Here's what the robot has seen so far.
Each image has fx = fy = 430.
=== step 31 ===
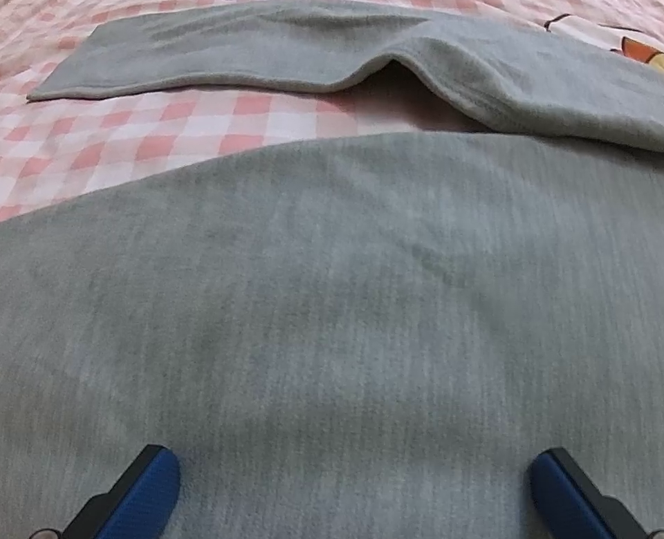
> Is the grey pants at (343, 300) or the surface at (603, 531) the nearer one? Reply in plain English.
Between the grey pants at (343, 300) and the surface at (603, 531), the one closer to the camera is the surface at (603, 531).
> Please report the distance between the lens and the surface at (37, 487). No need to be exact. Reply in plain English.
The distance from the camera to the surface at (37, 487) is 9 cm.
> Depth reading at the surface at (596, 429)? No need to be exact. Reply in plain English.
The surface at (596, 429) appears at a camera distance of 9 cm.
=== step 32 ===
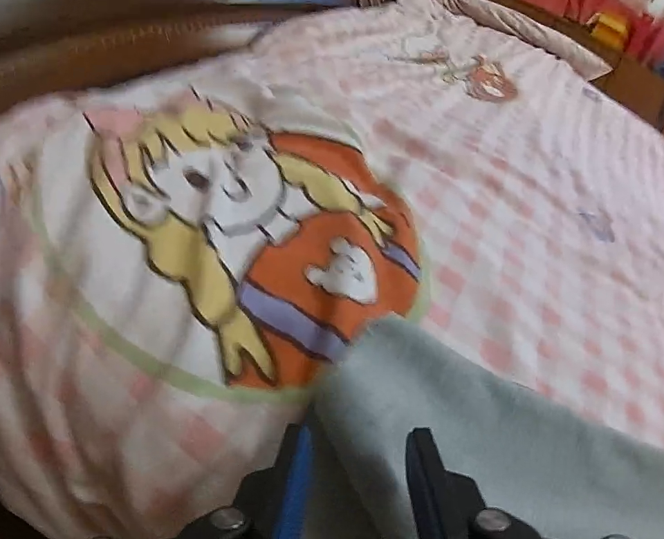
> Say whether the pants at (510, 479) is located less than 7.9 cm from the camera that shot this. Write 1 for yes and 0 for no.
0
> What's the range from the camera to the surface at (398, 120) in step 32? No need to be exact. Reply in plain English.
The distance from the camera to the surface at (398, 120) in step 32 comes out to 41 cm.
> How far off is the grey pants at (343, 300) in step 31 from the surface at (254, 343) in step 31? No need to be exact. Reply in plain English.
The direct distance between the surface at (254, 343) in step 31 and the grey pants at (343, 300) in step 31 works out to 3 cm.
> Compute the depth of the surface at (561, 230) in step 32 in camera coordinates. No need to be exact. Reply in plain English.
By my estimate, the surface at (561, 230) in step 32 is 36 cm from the camera.
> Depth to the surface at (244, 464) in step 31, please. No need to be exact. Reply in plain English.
By my estimate, the surface at (244, 464) in step 31 is 9 cm from the camera.
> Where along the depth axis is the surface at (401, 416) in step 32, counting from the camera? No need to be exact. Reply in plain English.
The distance from the camera to the surface at (401, 416) in step 32 is 16 cm.
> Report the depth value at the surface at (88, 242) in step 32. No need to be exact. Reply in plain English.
Seen from the camera, the surface at (88, 242) in step 32 lies at a depth of 19 cm.
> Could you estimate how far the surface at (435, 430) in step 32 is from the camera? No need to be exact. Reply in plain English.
The surface at (435, 430) in step 32 sits 16 cm from the camera.
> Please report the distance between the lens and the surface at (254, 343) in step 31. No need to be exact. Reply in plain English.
The range from the camera to the surface at (254, 343) in step 31 is 11 cm.
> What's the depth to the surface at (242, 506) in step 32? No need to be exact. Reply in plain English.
In camera coordinates, the surface at (242, 506) in step 32 has a depth of 8 cm.
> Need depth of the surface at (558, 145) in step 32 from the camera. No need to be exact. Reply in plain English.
The surface at (558, 145) in step 32 appears at a camera distance of 55 cm.
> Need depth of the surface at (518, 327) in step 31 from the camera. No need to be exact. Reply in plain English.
The camera sees the surface at (518, 327) in step 31 at a depth of 11 cm.
